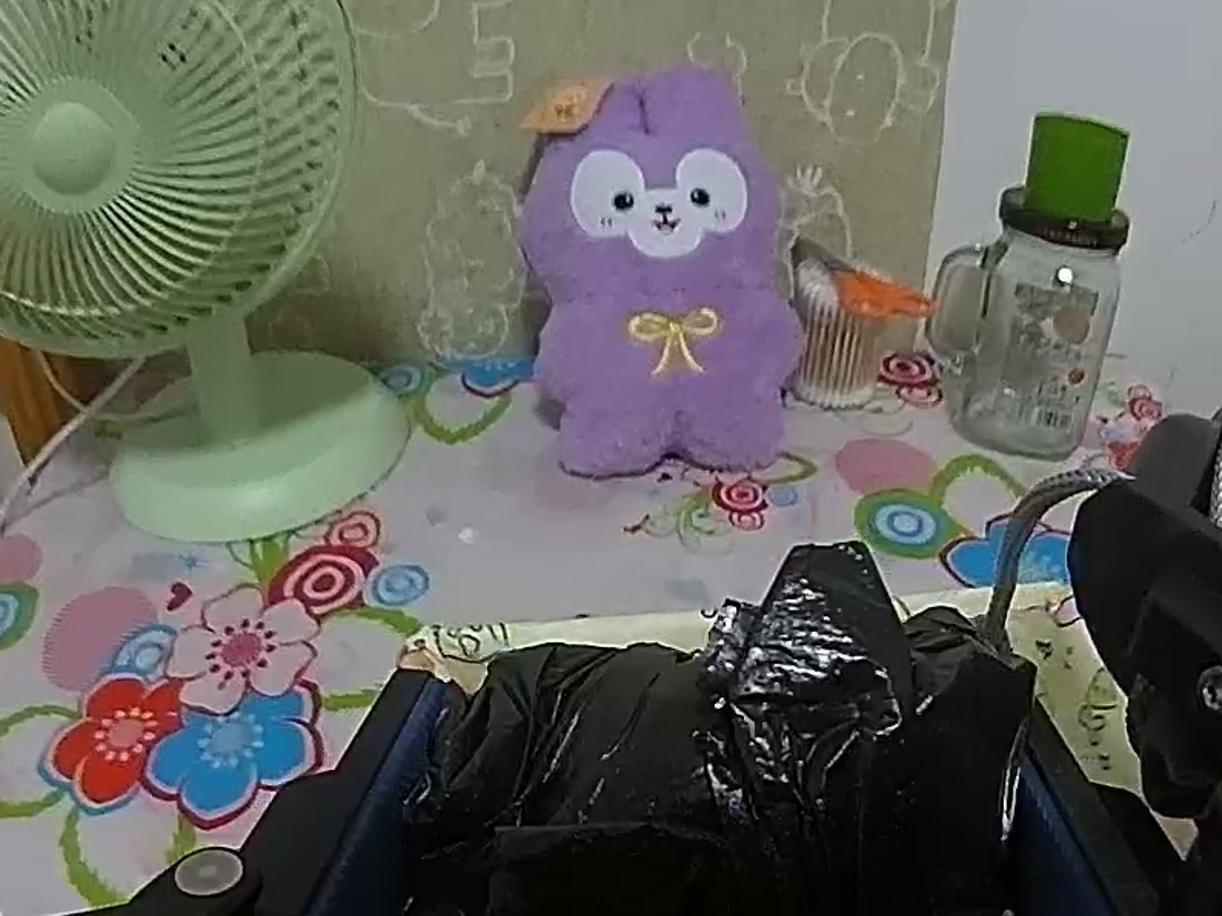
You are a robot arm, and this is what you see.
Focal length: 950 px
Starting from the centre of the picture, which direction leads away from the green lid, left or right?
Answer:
left
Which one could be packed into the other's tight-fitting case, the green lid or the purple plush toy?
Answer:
the green lid
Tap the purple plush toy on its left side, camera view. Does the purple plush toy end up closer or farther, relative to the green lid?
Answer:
closer
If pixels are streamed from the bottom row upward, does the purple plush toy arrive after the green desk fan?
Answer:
no
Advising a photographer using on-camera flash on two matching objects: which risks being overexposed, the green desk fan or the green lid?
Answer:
the green desk fan
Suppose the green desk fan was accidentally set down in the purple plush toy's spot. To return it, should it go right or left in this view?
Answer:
left
